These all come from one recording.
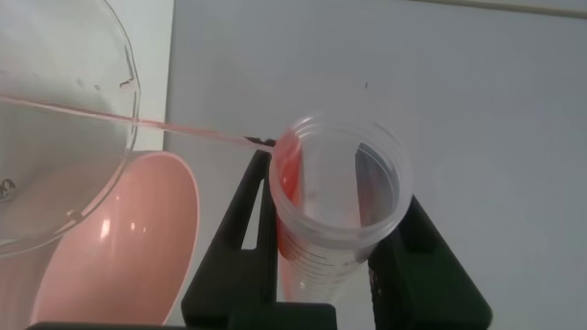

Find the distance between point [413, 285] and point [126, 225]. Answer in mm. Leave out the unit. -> 237
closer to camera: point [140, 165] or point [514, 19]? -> point [140, 165]
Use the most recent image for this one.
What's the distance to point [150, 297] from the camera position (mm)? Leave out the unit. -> 249
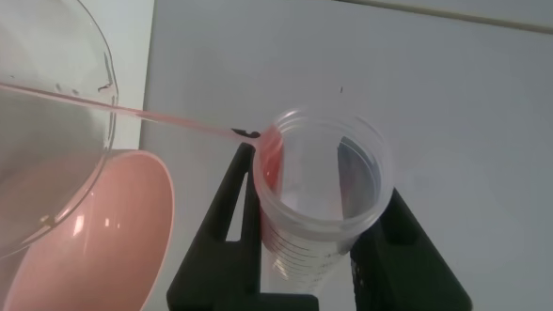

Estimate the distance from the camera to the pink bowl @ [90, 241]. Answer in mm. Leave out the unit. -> 240
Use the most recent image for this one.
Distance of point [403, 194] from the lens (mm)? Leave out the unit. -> 291
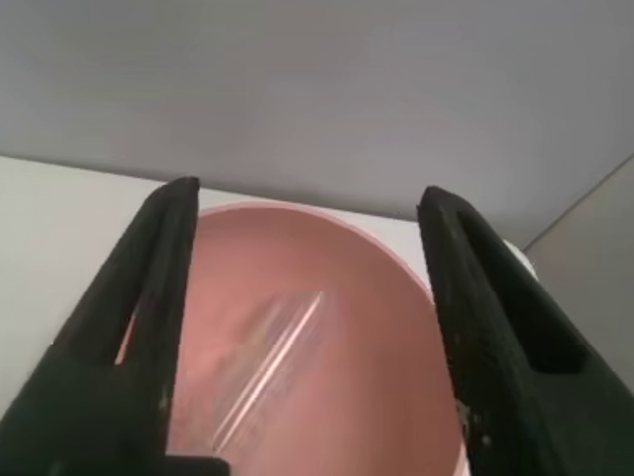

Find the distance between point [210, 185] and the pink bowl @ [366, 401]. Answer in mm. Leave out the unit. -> 158
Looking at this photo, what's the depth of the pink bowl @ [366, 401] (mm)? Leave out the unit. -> 260
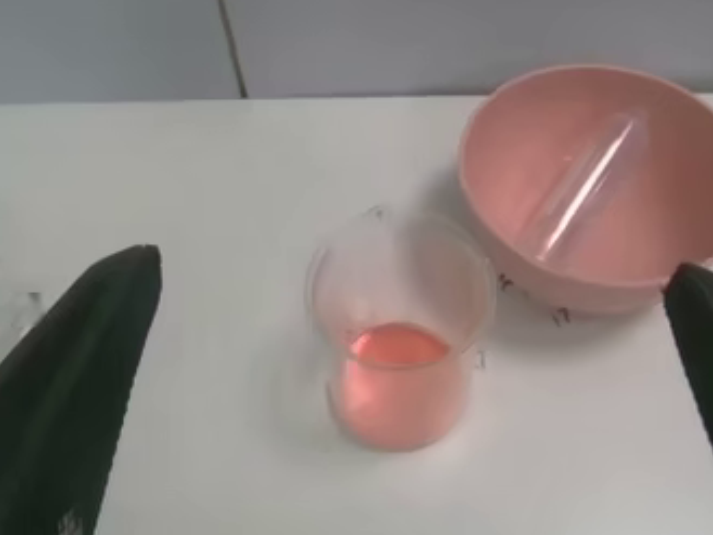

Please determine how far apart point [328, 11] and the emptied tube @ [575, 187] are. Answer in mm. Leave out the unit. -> 188
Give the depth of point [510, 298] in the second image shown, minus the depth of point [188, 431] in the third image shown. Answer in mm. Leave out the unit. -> 52
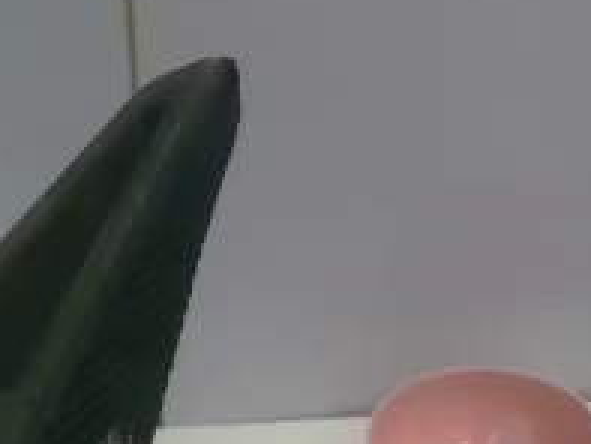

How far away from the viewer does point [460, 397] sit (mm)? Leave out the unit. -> 667
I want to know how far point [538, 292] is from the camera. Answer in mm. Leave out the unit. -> 712
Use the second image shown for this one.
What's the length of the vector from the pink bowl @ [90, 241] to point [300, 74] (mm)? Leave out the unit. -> 229
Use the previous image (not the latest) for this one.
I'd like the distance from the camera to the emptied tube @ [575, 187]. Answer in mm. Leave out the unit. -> 423
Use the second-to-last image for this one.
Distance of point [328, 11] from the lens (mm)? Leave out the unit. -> 451
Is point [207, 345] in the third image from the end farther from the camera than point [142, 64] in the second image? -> No.
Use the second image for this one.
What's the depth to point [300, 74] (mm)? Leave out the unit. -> 289
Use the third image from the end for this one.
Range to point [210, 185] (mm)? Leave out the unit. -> 330
